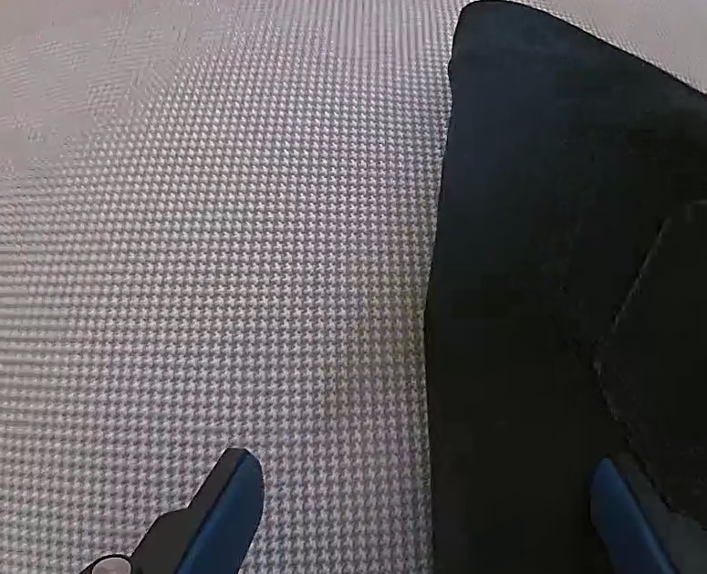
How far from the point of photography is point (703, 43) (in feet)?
0.84

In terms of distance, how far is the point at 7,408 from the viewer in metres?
0.14

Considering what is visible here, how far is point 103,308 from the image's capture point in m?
0.16

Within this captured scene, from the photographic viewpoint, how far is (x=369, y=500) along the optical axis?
0.15 meters

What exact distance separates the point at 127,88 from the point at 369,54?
9.4cm

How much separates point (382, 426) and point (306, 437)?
2.1cm

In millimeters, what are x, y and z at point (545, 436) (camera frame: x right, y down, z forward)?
(46, 36, 127)

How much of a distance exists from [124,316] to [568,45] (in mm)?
156

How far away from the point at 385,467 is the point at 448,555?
35 millimetres

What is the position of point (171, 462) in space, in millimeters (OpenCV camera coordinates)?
(-51, 47, 143)

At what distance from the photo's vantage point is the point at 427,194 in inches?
7.27

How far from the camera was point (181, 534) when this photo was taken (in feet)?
0.28

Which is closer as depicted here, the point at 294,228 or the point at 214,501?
the point at 214,501

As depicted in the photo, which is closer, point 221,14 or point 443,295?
point 443,295

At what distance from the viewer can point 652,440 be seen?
124 millimetres

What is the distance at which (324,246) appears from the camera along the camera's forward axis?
17.3 centimetres

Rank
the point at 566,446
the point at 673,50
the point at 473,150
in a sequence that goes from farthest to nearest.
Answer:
the point at 673,50 → the point at 473,150 → the point at 566,446

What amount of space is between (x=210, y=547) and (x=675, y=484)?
11.1 cm

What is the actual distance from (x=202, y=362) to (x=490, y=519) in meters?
0.09

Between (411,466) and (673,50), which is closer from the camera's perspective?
(411,466)

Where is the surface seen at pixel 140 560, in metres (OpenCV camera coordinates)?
(-0.036, 0.043, 0.078)

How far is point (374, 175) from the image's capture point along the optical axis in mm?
185

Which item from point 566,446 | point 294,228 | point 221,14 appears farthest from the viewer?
point 221,14
